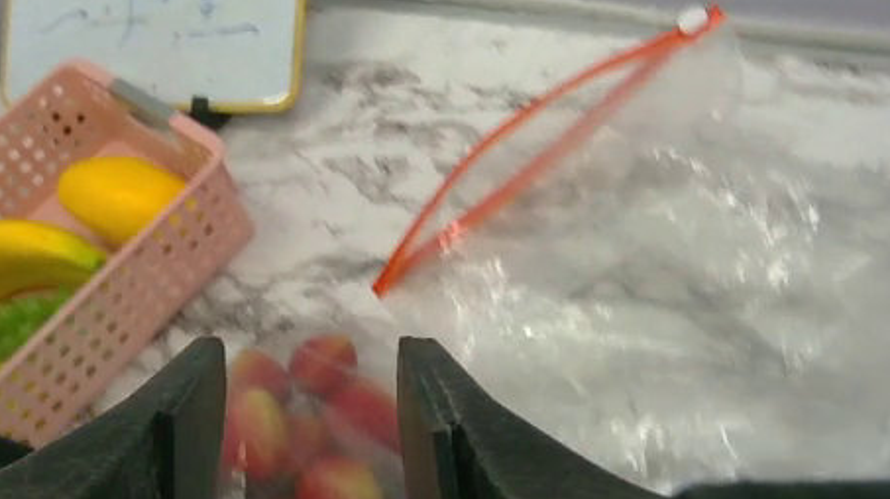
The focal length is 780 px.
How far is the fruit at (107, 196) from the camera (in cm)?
55.1
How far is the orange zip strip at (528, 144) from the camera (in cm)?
45.7
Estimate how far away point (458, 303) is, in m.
0.479
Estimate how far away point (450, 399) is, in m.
0.107
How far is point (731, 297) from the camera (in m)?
0.431
